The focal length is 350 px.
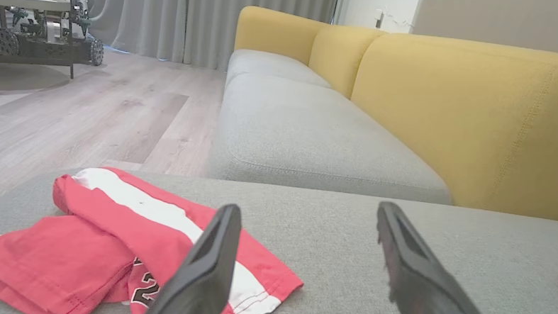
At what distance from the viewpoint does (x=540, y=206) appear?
719 millimetres

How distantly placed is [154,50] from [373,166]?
3.168 metres

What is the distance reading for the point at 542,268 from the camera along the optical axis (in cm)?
41.8

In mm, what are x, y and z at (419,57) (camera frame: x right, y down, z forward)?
(450, -320, 1084)

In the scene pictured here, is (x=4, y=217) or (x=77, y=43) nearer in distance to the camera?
(x=4, y=217)

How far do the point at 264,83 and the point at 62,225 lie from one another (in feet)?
3.588

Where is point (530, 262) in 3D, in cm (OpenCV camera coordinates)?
(33.3, 14.1, 42.9)

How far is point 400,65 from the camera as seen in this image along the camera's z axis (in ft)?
3.922

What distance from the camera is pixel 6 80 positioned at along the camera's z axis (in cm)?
194.7

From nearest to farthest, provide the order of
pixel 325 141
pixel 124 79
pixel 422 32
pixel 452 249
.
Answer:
pixel 452 249 → pixel 325 141 → pixel 422 32 → pixel 124 79

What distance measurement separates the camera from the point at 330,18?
11.008ft

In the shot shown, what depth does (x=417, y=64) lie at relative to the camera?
1.082m

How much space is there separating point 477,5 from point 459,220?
1132 millimetres

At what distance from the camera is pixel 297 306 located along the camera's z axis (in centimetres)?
30.2

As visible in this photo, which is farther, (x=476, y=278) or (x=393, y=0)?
(x=393, y=0)

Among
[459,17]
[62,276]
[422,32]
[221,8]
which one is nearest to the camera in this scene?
[62,276]

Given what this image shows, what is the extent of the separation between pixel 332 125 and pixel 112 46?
10.259 ft

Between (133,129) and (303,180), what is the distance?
116.4 cm

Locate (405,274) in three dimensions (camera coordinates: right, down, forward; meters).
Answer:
(0.029, 0.027, 0.078)

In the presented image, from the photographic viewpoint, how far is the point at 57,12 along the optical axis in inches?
93.16

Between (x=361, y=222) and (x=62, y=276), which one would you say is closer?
(x=62, y=276)

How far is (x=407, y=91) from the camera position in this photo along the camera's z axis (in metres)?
1.109

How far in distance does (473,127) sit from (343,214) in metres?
0.506
